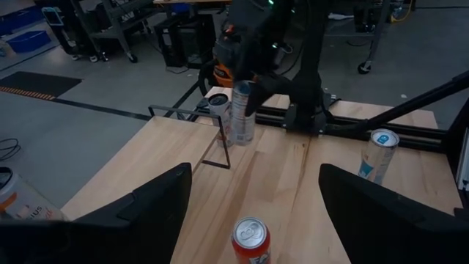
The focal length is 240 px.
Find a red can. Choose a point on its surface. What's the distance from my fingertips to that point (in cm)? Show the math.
Where the fingertips would meet: pixel (258, 175), depth ≈ 11.0 cm
Red can: pixel (251, 234), depth ≈ 38.1 cm
Forward = object depth - fingertip depth = 38.1 - 11.0 = 27.1 cm
Right of the fingertips ≈ 1.5 cm
Down from the fingertips ≈ 14.2 cm
Distance = sqrt(forward^2 + right^2 + down^2) = sqrt(27.1^2 + 1.5^2 + 14.2^2) = 30.6 cm
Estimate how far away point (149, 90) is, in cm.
287.2
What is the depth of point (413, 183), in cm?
55.2
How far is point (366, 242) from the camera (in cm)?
7.5
